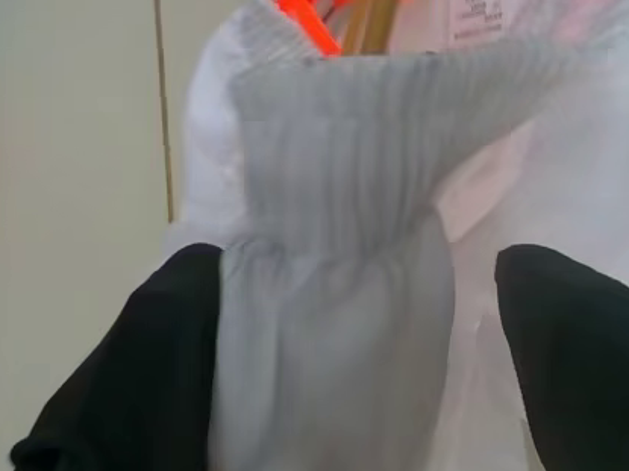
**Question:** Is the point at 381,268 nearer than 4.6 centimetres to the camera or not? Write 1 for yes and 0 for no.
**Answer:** 0

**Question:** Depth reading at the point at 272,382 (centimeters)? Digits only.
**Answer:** 7

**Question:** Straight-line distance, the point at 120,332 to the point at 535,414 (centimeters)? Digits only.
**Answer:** 6

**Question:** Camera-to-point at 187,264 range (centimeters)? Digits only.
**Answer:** 8

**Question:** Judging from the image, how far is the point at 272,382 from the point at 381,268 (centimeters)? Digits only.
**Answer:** 2

